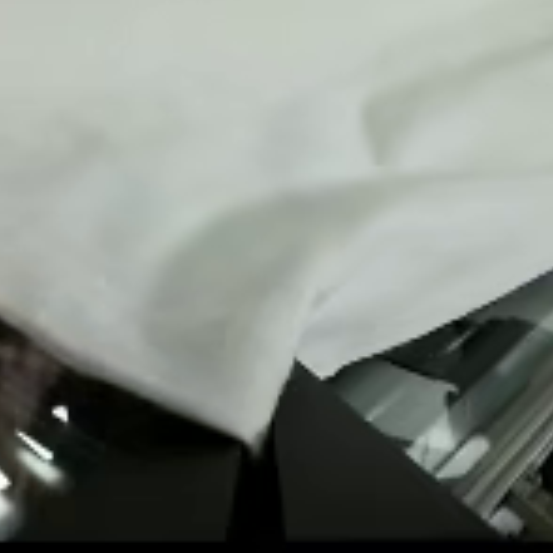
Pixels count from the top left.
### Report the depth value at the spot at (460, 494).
628 millimetres.

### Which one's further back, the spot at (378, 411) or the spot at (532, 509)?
The spot at (532, 509).

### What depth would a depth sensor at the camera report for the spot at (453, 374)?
566 millimetres.

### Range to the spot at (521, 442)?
680 millimetres.

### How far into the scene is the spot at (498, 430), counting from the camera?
660 millimetres.

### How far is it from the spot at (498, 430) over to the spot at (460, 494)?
60 millimetres.

